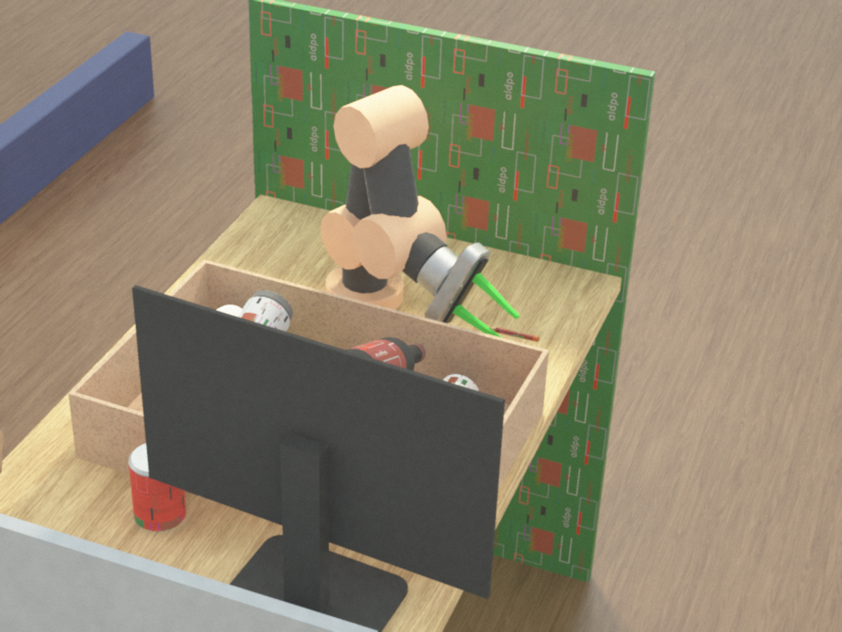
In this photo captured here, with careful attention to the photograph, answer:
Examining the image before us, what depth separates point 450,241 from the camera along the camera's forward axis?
2854mm

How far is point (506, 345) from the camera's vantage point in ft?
7.853

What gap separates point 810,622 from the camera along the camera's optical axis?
311.7 cm

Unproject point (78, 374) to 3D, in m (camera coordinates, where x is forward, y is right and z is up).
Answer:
(3.720, -0.822, -0.140)

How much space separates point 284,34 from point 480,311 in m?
0.610

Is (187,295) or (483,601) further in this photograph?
(483,601)

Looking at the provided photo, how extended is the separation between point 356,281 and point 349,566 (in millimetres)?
642

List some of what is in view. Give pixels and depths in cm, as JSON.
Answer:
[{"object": "can", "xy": [154, 496], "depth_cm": 214.8}, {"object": "monitor", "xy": [321, 456], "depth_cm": 190.9}]

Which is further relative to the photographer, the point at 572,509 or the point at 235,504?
the point at 572,509

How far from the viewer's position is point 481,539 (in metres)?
1.889

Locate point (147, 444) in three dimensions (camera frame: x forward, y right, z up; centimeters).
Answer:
(207.4, -36.5, -17.2)

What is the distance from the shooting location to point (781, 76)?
5200 mm

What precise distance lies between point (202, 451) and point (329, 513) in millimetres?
191

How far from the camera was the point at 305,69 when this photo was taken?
9.143 ft

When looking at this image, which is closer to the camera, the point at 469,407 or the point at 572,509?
the point at 469,407

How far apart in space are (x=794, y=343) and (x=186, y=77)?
2217 mm

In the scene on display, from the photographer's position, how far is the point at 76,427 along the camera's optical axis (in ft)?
7.485

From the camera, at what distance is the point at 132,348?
2386 millimetres
